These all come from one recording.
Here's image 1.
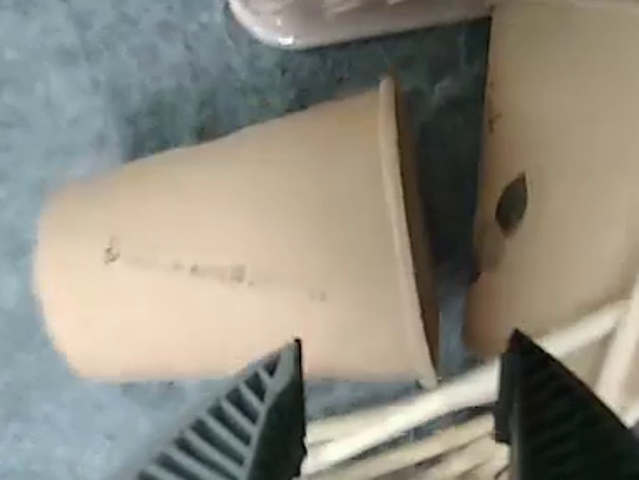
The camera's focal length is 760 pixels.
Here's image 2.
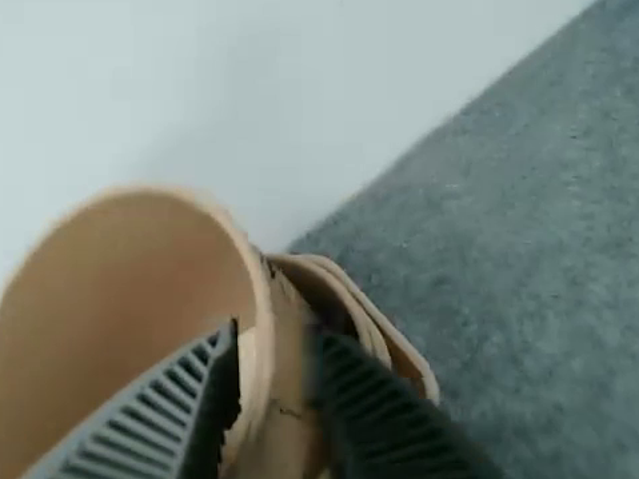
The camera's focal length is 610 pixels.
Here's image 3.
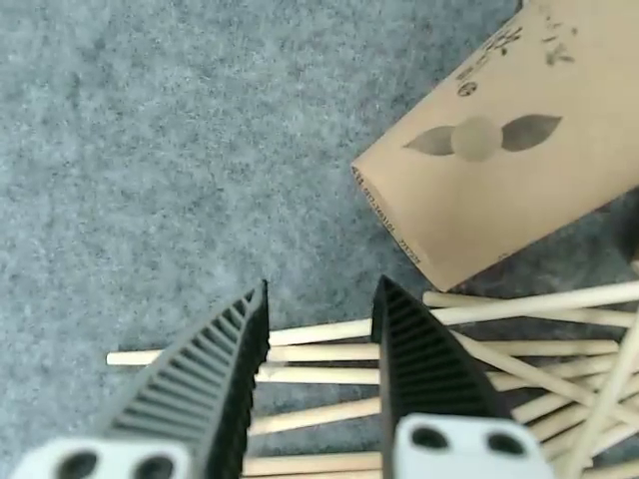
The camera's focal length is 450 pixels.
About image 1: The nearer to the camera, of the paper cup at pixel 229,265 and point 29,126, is the paper cup at pixel 229,265.
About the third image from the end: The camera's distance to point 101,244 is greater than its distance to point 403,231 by 0.9 inches.
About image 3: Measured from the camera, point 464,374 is 3.6 inches away.
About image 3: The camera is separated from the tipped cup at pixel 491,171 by 4.4 inches.
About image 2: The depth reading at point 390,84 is 14.2 inches.
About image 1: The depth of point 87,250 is 6.6 inches.
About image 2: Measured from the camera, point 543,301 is 11.2 inches away.
